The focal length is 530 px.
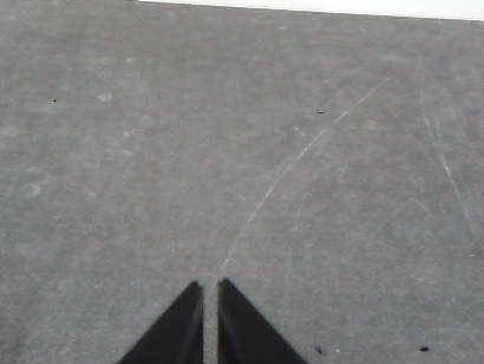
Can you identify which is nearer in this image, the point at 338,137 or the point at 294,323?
the point at 294,323

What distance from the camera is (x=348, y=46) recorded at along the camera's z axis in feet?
2.014

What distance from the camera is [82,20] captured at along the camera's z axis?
590 mm

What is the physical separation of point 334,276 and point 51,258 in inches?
6.16

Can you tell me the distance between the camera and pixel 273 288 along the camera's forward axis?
0.948 ft

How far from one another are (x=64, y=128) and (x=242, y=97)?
0.161 metres

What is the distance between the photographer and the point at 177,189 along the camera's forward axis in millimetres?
352

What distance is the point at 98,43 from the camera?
0.542 metres

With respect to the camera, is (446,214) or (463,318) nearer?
(463,318)

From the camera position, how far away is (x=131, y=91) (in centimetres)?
46.1

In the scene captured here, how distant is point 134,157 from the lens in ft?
1.235

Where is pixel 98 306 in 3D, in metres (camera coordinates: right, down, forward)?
(-0.072, 0.062, 0.263)

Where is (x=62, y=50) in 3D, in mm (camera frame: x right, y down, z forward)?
(-179, -131, 518)

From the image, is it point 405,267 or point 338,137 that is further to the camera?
point 338,137

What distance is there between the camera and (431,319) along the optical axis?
0.286 metres

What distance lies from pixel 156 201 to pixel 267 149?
0.353 ft

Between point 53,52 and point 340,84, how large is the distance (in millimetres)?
282
